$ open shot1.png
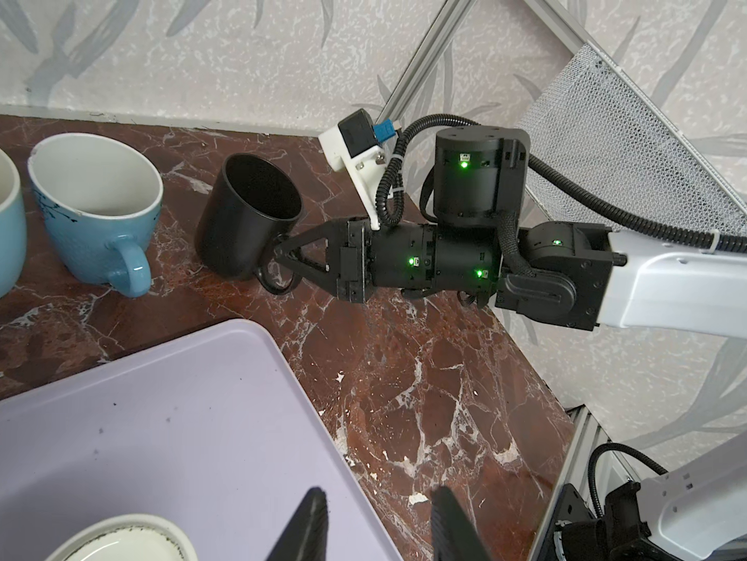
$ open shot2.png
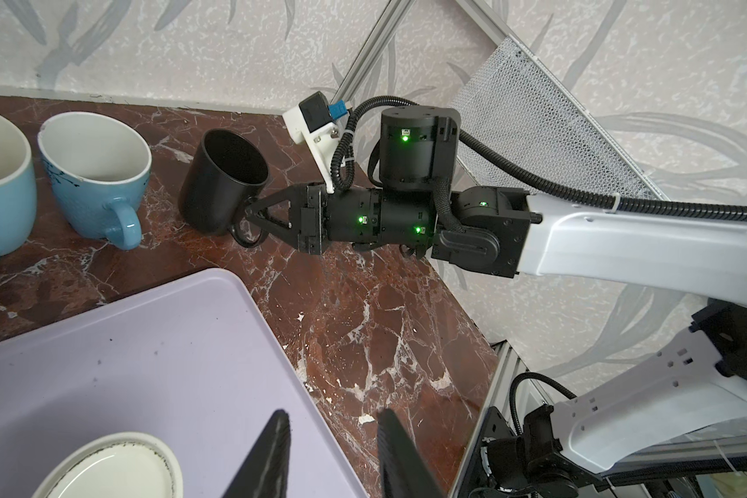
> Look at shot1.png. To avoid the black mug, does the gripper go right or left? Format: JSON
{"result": "right"}
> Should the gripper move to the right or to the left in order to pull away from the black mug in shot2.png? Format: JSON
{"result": "right"}
